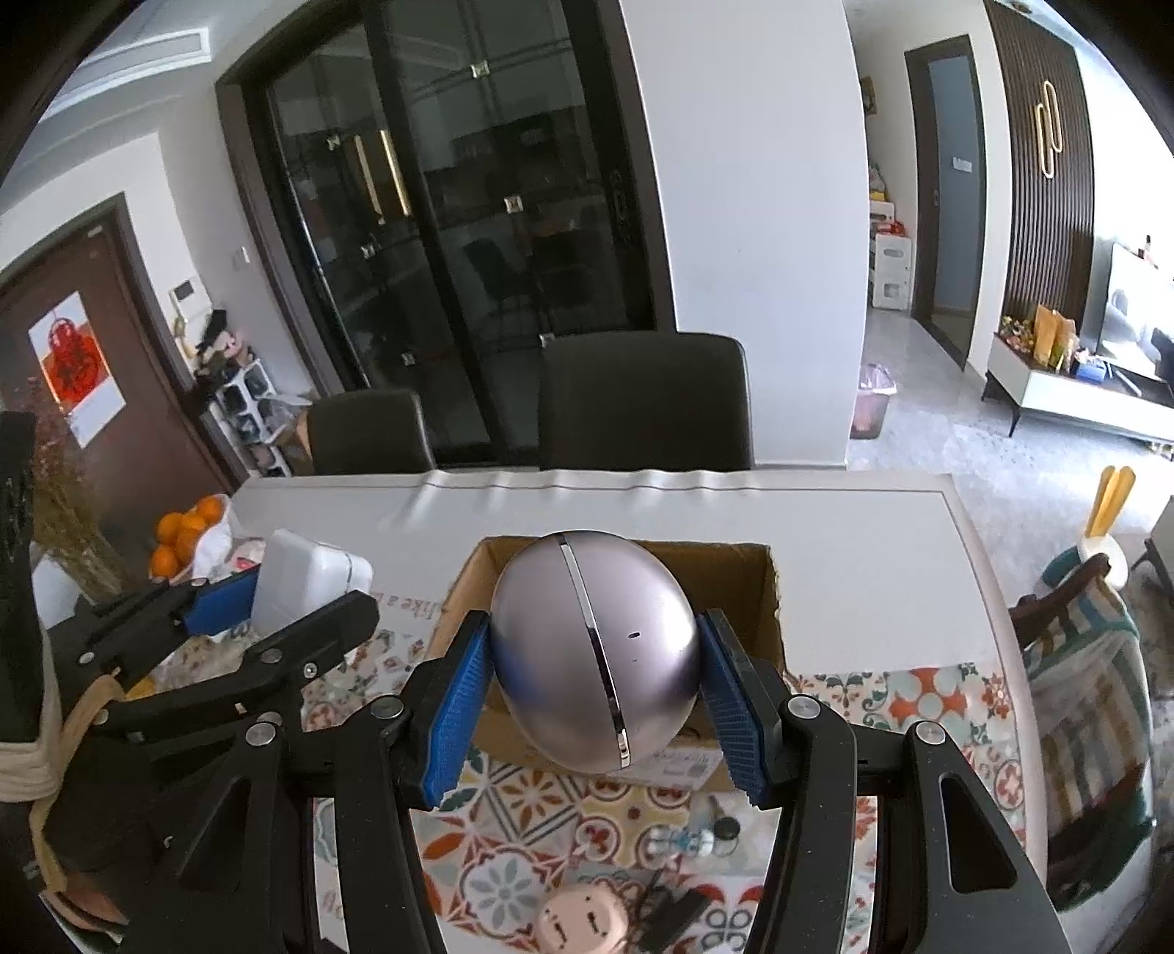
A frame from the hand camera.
the silver egg at (593,630) - width	49 millimetres
